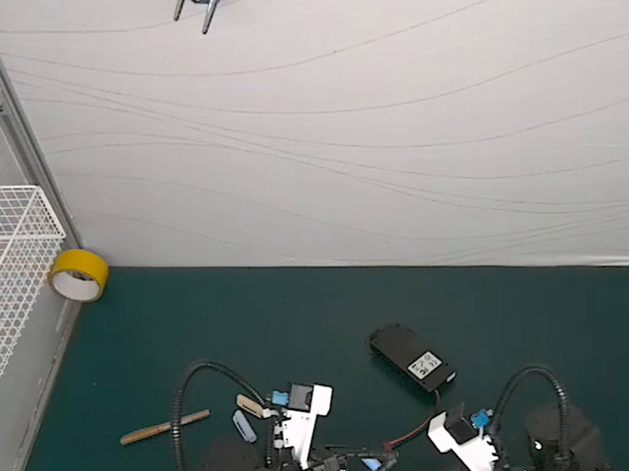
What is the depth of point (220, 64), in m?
0.936
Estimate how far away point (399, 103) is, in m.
1.007
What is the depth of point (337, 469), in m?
0.692
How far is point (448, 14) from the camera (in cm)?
89.6
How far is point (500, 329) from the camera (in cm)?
113.4
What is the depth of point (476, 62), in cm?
94.5
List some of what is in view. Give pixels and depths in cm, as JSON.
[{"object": "black battery box", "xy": [396, 345], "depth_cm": 110.4}, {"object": "yellow tape roll", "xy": [74, 277], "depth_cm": 122.9}]
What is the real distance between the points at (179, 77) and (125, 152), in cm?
17.3
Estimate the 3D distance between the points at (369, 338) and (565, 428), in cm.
52.7
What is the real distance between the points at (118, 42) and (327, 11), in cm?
30.5
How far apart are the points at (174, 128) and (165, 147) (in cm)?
3.8
